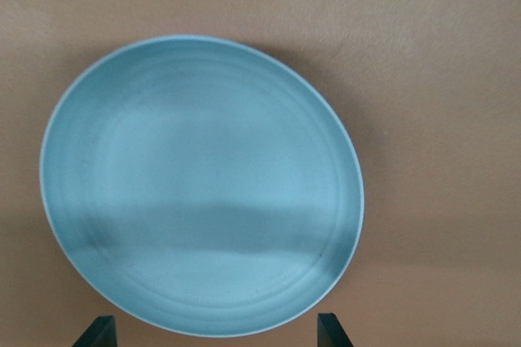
- From the fingertips, how far forward (along the gripper axis) is the light blue plate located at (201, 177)?
(A) 4.0 centimeters (B) 2.3 centimeters (C) 7.0 centimeters (D) 1.4 centimeters
- C
- The light blue plate, left or right of the fingertips, and how much?
- 1.4 centimeters to the left.
